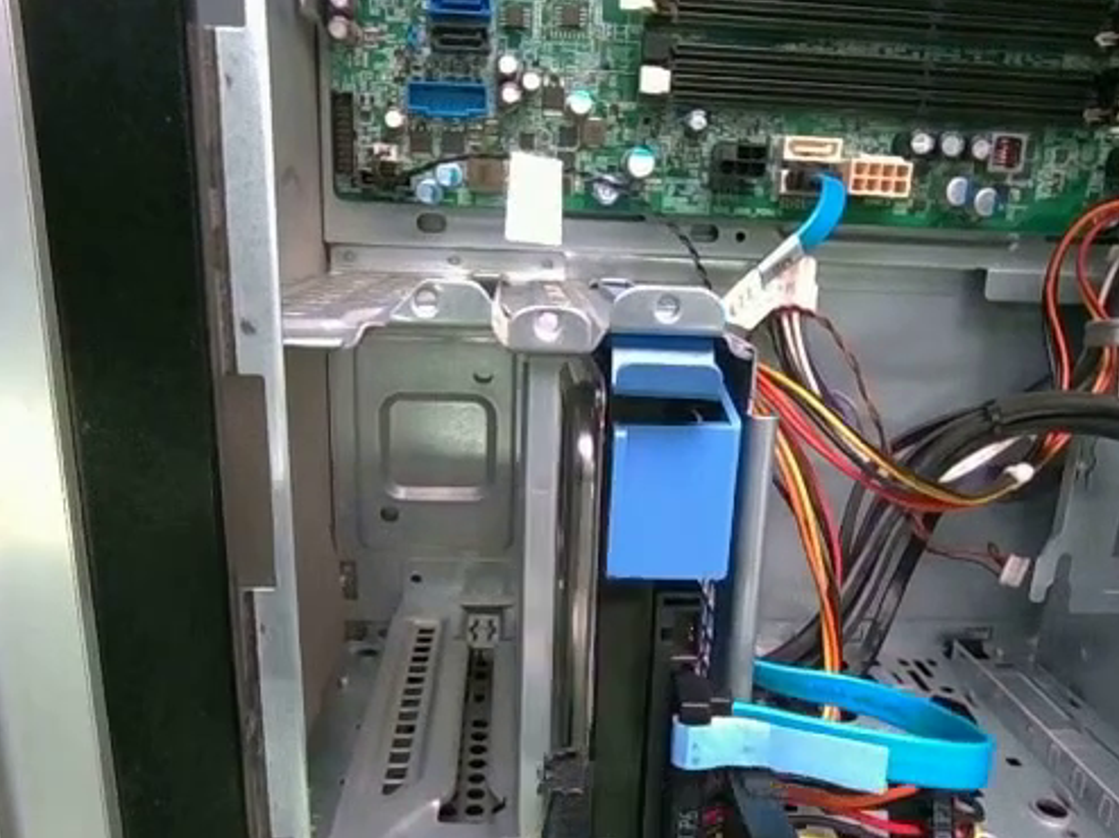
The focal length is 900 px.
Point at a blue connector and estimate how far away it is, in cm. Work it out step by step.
Pixel: (431, 98)
Edges: (406, 100), (488, 100)
Apparent size = 488 - 406 = 82 px
Real size ≈ 2.3 cm
Depth = focal length * real size / apparent size = 900 * 2.3 / 82 = 25.2 cm
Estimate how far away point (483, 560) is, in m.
0.315
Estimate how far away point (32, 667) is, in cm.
12.4
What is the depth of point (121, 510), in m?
0.123
